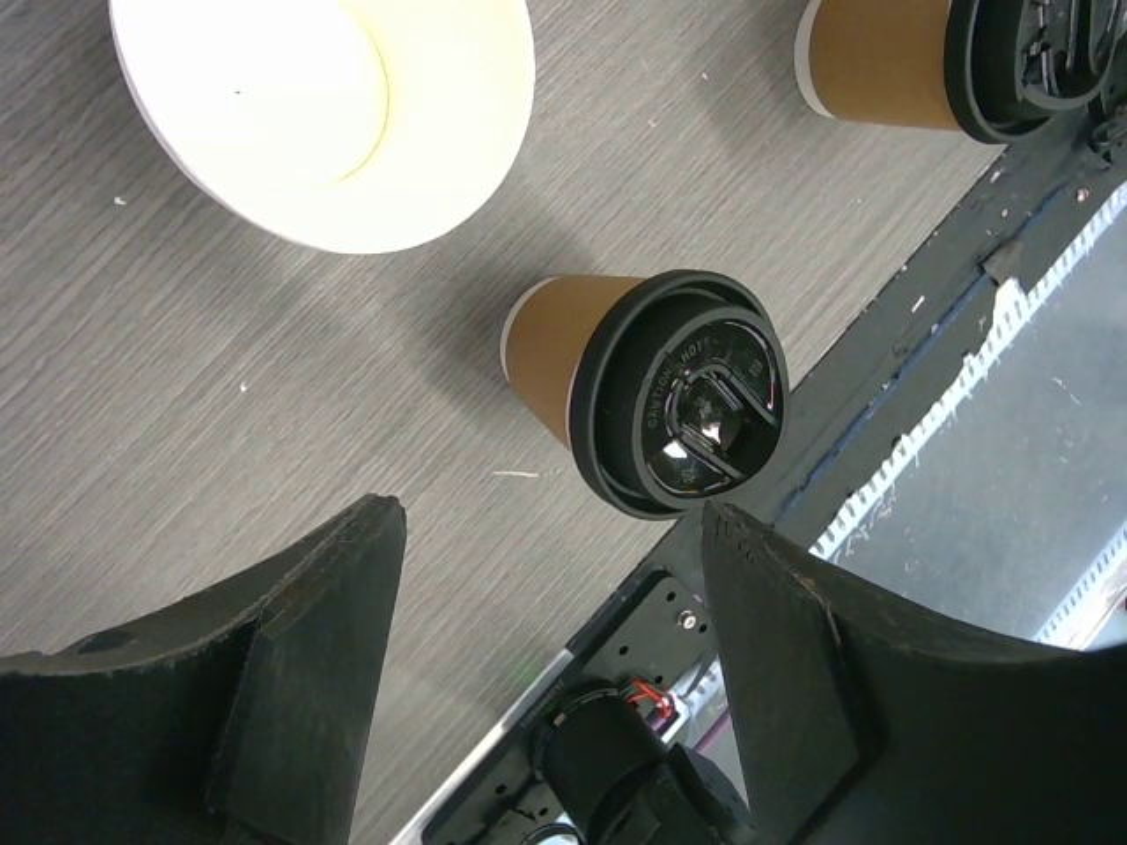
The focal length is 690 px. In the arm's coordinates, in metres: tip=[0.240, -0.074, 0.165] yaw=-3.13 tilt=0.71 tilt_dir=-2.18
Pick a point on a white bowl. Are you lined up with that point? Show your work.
White bowl: pixel (349, 124)
Where the gripper would land if lowered vertically: (381, 362)
Error right in the image ≈ -0.009 m
Error up in the image ≈ 0.087 m
Image right, in the arm's axes = (cos(yaw), sin(yaw)) = (cos(-3.13), sin(-3.13)) = (-1.000, -0.012)
Image up, in the arm's axes = (-sin(yaw), cos(yaw)) = (0.012, -1.000)
Move = error right × image right + error up × image up = -0.009 × (-1.000, -0.012) + 0.087 × (0.012, -1.000) = (0.010, -0.087) m
Target = tip + move = (0.240, -0.074) + (0.010, -0.087) = (0.250, -0.161) m
Length of the move = √(0.010² + (-0.087)²) = 0.088 m
Lined up (within 0.02 m)? 0.088 ≥ 0.02, so no
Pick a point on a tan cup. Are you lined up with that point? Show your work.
Tan cup: pixel (550, 326)
Where the gripper would land if lowered vertically: (381, 362)
Error right in the image ≈ 0.052 m
Error up in the image ≈ 0.018 m
Image right, in the arm's axes = (cos(yaw), sin(yaw)) = (cos(-3.13), sin(-3.13)) = (-1.000, -0.012)
Image up, in the arm's axes = (-sin(yaw), cos(yaw)) = (0.012, -1.000)
Move = error right × image right + error up × image up = 0.052 × (-1.000, -0.012) + 0.018 × (0.012, -1.000) = (-0.052, -0.019) m
Target = tip + move = (0.240, -0.074) + (-0.052, -0.019) = (0.188, -0.093) m
Length of the move = √((-0.052)² + (-0.019)²) = 0.055 m
Lined up (within 0.02 m)? 0.055 ≥ 0.02, so no
